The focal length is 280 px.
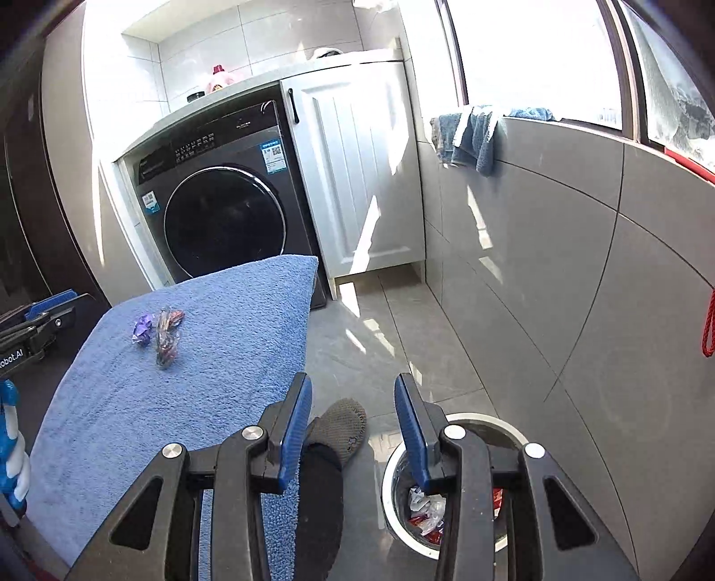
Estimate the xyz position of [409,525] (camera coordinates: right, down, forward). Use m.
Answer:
(0.095, 0.357, 0.350)

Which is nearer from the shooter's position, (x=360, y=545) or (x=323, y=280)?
(x=360, y=545)

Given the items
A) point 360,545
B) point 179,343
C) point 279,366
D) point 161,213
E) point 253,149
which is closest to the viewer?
point 279,366

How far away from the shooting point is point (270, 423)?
0.274 feet

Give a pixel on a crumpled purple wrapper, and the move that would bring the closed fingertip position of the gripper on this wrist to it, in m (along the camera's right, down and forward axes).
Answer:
(143, 329), offset (-0.348, -0.007, 0.231)

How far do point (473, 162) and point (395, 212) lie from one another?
1.618 ft

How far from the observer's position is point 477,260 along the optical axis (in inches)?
24.88

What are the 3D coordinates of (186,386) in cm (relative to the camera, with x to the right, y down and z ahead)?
(-20.9, 9.4, 29.1)

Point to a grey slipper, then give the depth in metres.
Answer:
(340, 425), 0.633 metres

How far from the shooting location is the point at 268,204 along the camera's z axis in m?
0.834

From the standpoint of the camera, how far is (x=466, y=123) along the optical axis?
1.423 feet

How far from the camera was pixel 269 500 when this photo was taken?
0.587 ft

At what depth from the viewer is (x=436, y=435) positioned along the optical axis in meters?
0.078

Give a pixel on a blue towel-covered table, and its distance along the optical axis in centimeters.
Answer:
(215,322), 38.2 centimeters

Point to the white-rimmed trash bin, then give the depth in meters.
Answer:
[487, 423], 0.393 meters

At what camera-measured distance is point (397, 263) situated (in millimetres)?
1102

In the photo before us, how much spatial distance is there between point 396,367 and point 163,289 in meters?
0.705

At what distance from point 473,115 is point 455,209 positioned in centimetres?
29.6

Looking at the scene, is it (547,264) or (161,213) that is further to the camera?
(161,213)

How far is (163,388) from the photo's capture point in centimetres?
29.2

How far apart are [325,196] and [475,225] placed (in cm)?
53.0
